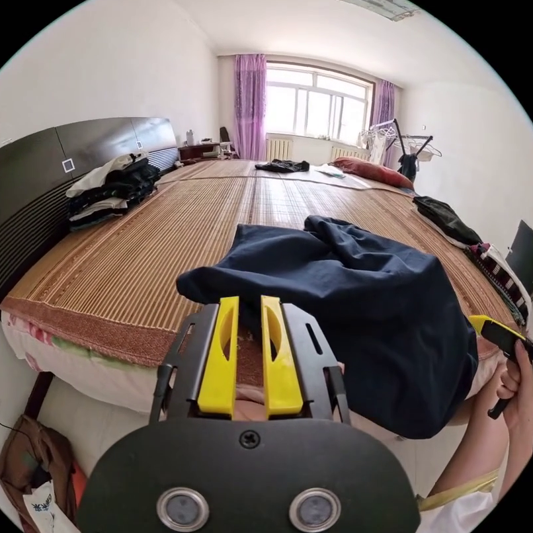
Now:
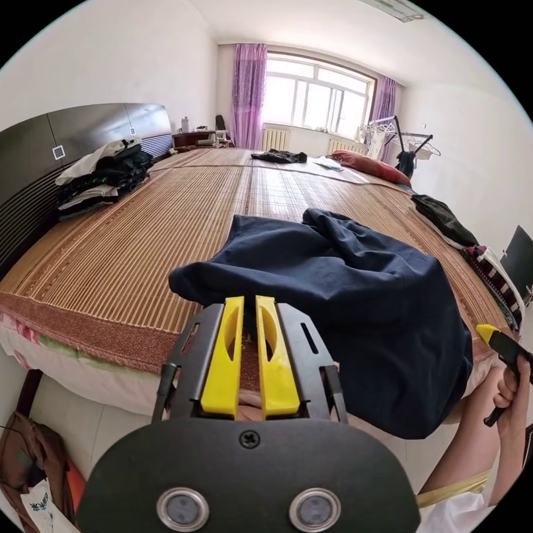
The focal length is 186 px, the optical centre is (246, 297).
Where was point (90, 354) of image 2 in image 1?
[102, 353]
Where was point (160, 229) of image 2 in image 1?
[168, 239]
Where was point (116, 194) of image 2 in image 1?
[125, 206]
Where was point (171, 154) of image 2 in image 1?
[177, 167]
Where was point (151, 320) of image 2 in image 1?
[160, 321]
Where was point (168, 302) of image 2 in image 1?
[177, 305]
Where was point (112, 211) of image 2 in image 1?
[122, 223]
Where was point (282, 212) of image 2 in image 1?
[285, 220]
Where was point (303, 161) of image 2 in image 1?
[306, 169]
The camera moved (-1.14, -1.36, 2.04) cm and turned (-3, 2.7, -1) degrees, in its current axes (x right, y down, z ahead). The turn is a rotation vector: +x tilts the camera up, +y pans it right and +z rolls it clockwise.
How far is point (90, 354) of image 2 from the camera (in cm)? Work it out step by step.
Same point in image 1: (102, 353)
Lens distortion: too large to triangulate
Depth by eye ≈ 23.9 cm
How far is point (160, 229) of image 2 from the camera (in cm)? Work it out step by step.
Same point in image 1: (168, 239)
Lens distortion: too large to triangulate
Depth by eye ≈ 49.4 cm
